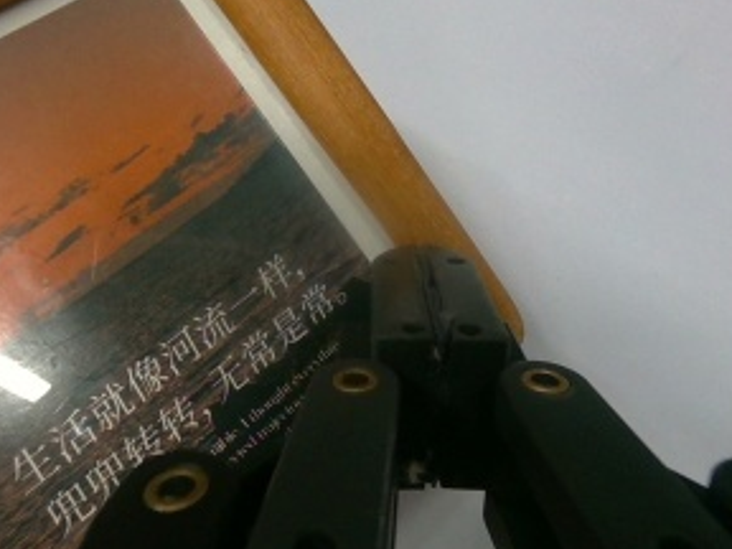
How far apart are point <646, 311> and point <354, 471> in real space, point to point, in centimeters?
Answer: 10.9
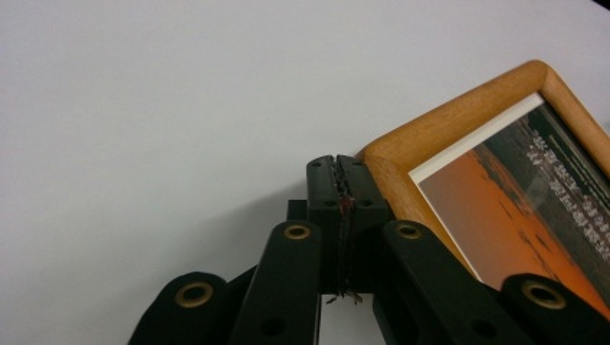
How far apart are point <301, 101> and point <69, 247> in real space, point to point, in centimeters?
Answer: 13.8
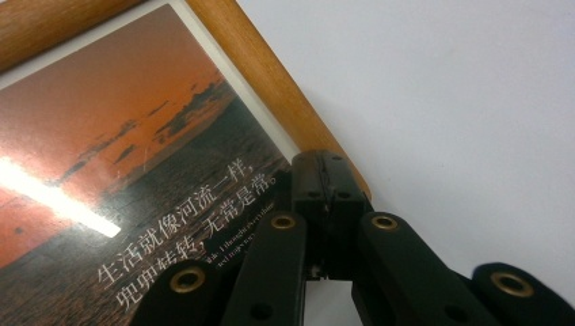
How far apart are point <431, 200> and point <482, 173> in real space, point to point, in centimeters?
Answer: 2.9
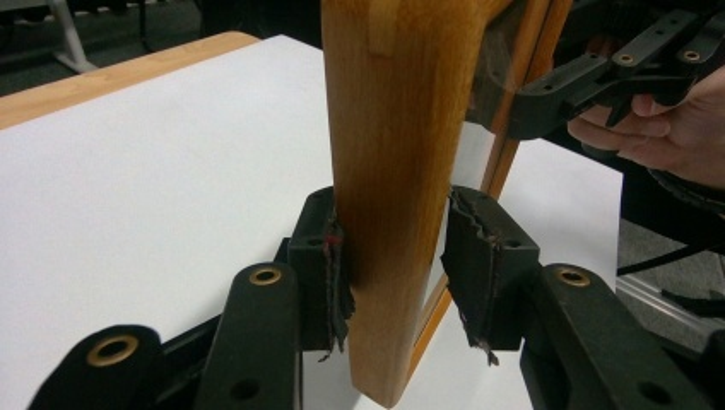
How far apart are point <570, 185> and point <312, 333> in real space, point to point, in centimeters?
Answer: 40.3
